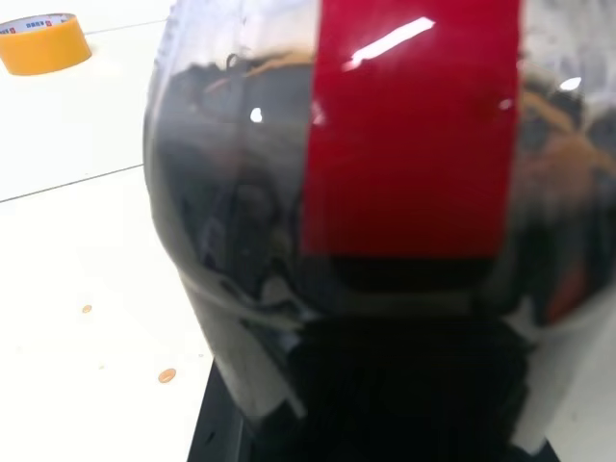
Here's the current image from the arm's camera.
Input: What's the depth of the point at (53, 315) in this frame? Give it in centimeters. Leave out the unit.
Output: 16.2
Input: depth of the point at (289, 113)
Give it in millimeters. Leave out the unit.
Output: 109
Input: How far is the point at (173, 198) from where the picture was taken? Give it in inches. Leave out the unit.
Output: 4.2
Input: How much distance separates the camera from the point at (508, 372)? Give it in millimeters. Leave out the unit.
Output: 93
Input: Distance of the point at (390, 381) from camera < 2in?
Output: no
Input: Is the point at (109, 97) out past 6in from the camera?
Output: yes
